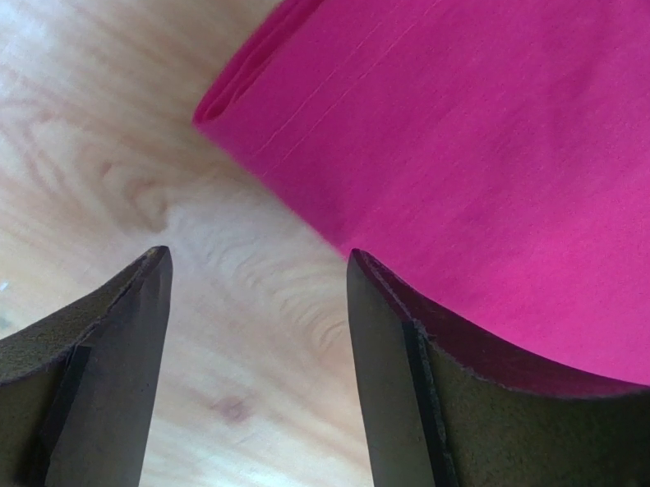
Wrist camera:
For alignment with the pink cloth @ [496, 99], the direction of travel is right.
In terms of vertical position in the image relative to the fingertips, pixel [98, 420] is further down.
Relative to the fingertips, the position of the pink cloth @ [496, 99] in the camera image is higher.
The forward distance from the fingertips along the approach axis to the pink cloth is 1.8 inches.
